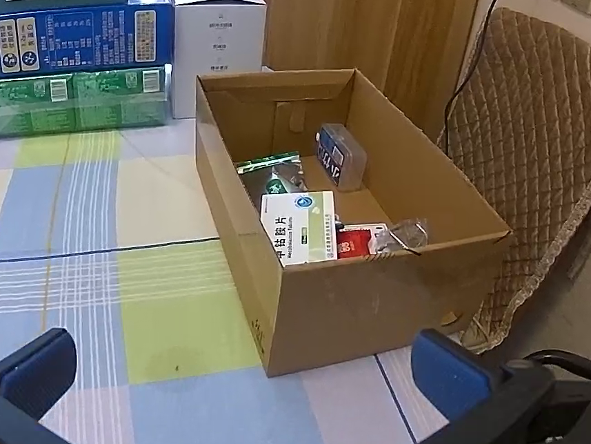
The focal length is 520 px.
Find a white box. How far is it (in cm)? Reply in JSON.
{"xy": [218, 18], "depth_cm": 68.8}
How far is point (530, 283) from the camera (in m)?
0.812
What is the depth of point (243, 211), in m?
0.431
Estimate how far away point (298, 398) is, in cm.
41.3
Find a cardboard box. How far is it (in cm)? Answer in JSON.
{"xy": [333, 311], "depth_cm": 39.0}
